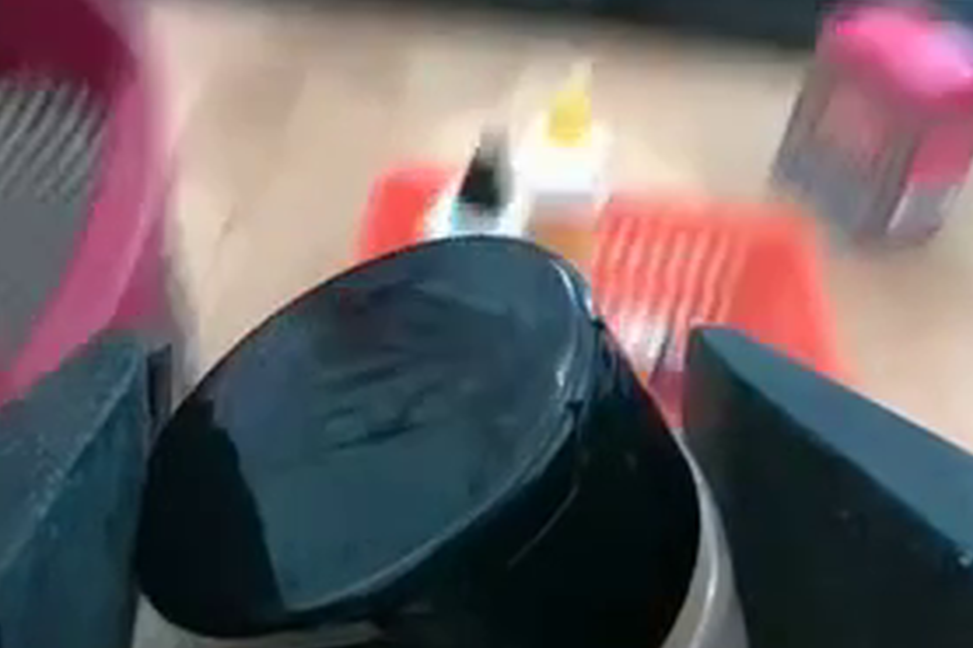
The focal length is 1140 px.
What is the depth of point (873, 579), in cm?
7.3
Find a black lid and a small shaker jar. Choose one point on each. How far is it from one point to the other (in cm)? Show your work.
Black lid: pixel (362, 436), depth ≈ 8.8 cm
Small shaker jar: pixel (908, 78), depth ≈ 43.2 cm
Difference across the image ≈ 22.9 cm
Depth difference = 43.2 - 8.8 = 34.4 cm
Total distance = √(difference across the image² + depth difference²) = √(22.9² + 34.4²) = 41.3 cm
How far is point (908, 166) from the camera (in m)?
0.442
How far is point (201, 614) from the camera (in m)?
0.081
